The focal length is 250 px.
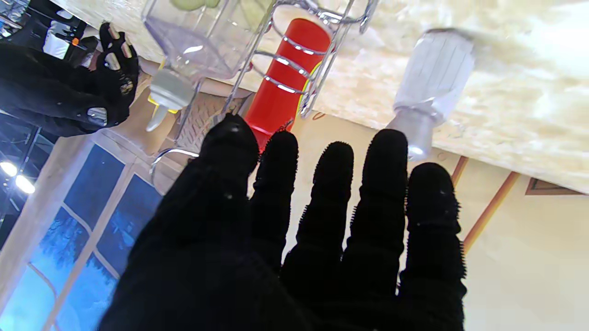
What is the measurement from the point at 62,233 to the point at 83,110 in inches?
30.47

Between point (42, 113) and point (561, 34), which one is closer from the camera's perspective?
point (561, 34)

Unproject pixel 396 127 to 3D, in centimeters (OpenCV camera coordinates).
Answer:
(7.5, -3.0, 18.0)

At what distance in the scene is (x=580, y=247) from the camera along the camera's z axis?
0.325m

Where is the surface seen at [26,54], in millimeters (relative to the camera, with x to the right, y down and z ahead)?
(-226, -98, 209)

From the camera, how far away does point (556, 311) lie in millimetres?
316

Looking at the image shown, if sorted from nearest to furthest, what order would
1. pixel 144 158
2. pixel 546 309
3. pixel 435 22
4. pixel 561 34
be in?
pixel 561 34, pixel 435 22, pixel 546 309, pixel 144 158

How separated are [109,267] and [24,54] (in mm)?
566

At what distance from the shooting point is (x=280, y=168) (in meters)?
0.121

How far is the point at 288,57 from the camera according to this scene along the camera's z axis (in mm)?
235

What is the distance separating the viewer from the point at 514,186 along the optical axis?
1.240 feet

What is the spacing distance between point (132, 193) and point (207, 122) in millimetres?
266

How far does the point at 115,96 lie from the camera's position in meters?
0.210

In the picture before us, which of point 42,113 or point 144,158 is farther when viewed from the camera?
point 144,158

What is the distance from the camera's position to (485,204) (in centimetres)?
39.0

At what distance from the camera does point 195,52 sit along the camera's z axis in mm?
128

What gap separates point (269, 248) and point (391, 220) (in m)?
0.054
